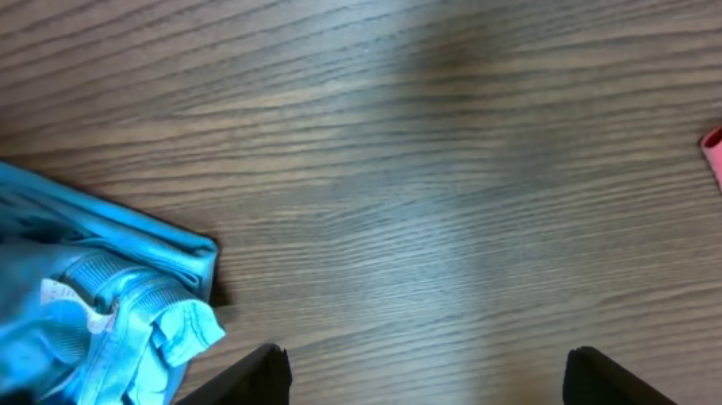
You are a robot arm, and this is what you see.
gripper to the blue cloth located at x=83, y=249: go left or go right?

In this image, the blue cloth located at x=83, y=249 sits on the gripper's left.

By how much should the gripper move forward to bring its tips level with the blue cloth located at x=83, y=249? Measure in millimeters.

Looking down the gripper's axis, the fingertips are behind the blue cloth located at x=83, y=249 by 141mm.

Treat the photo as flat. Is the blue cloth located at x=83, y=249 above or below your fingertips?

The blue cloth located at x=83, y=249 appears above the fingertips in the photo.

